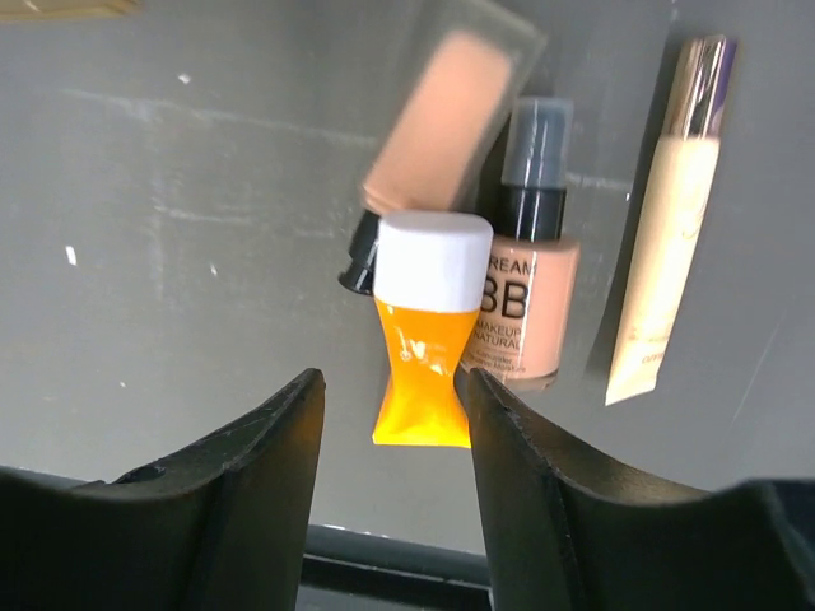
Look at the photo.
**Question:** The tan bottle at 516,340, left or right of the fingertips, and how much?
**Answer:** 3.9cm right

**Question:** By how much should the gripper move forward to bring its tips level with the black cap at 358,279?
**Answer:** approximately 4.2cm

**Question:** In the approach direction, what's the distance between the fingertips and the tan bottle at 516,340?
**Answer:** approximately 1.6cm

